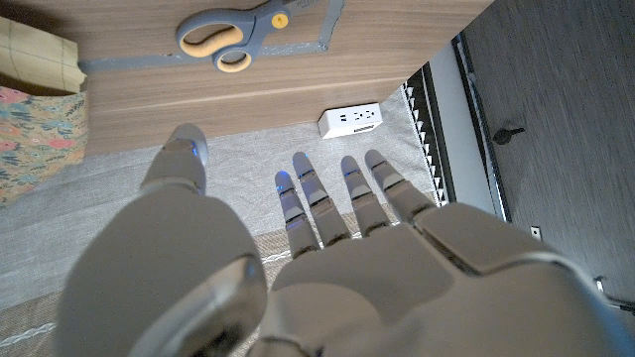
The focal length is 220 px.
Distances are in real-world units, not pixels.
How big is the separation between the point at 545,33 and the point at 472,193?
78.7 centimetres

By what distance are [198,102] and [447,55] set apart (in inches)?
65.59

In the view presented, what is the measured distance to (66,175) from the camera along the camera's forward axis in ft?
1.456

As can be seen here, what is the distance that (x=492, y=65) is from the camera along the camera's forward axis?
49.54 inches

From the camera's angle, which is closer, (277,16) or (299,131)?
(277,16)

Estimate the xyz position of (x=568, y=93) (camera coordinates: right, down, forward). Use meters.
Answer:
(1.169, -0.380, 1.013)

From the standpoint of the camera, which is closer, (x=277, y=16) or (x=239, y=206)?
(x=277, y=16)

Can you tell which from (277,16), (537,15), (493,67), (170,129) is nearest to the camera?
(277,16)

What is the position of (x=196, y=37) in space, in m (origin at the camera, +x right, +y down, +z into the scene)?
(-0.122, -0.142, 0.232)

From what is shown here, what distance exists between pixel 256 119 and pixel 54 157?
0.297 metres

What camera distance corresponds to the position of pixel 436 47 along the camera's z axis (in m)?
0.353

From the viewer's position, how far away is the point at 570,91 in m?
1.006

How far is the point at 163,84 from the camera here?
29.3 cm

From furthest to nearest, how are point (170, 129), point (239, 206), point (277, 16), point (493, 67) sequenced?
1. point (493, 67)
2. point (239, 206)
3. point (170, 129)
4. point (277, 16)

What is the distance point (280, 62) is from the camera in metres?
0.305

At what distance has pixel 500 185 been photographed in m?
1.368

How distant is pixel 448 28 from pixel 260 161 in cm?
41.0

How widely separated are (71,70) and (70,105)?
5.2cm

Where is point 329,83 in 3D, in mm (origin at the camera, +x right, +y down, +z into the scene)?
(30, -163, 390)

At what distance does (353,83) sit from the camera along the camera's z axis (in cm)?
40.9

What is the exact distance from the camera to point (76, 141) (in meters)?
0.275

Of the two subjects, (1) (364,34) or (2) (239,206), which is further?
(2) (239,206)

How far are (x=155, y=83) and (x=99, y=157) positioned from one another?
0.301 m
